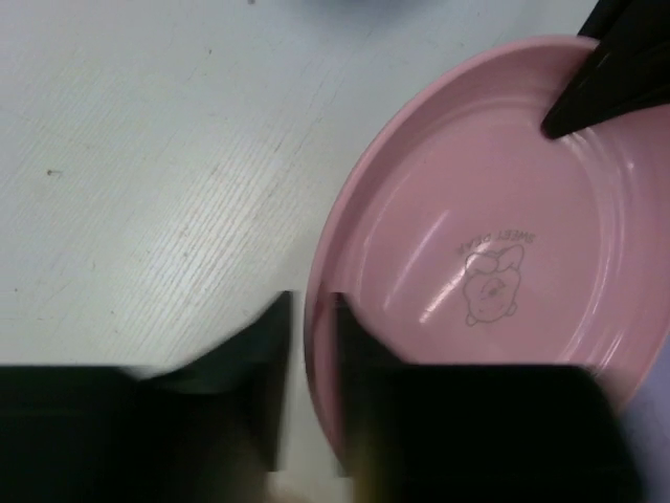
more distant: the pink plate @ x=492, y=262 or pixel x=623, y=62: pink plate @ x=492, y=262
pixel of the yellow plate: not in this picture
foreground pick, pixel x=634, y=386 vs pixel x=74, y=279: pixel x=634, y=386
pixel x=102, y=51 observed depth (centimeters): 31.3
